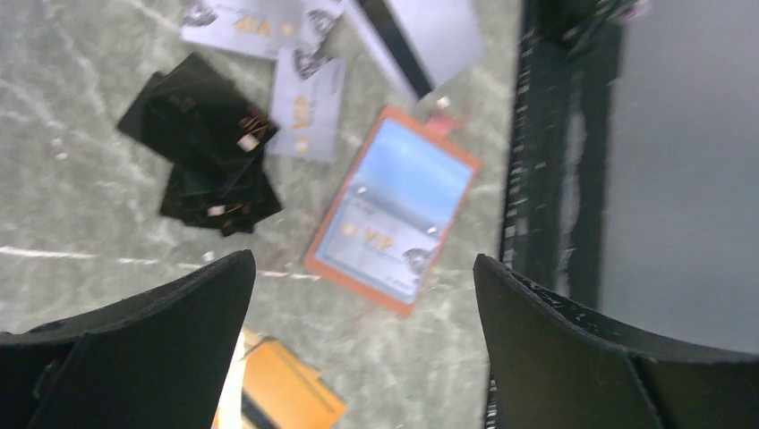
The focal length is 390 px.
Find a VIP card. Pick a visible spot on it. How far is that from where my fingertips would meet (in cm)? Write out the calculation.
Where the fingertips would meet: at (362, 262), depth ≈ 14.9 cm
VIP card: at (380, 246), depth ≈ 33.1 cm
Forward = object depth − fingertip depth = 33.1 − 14.9 = 18.2 cm
Right of the fingertips ≈ 0.8 cm
Down from the fingertips ≈ 0.8 cm
Distance = √(forward² + right² + down²) = √(18.2² + 0.8² + 0.8²) = 18.2 cm
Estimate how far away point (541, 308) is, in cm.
9.1
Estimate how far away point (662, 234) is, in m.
0.432
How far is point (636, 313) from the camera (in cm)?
41.6
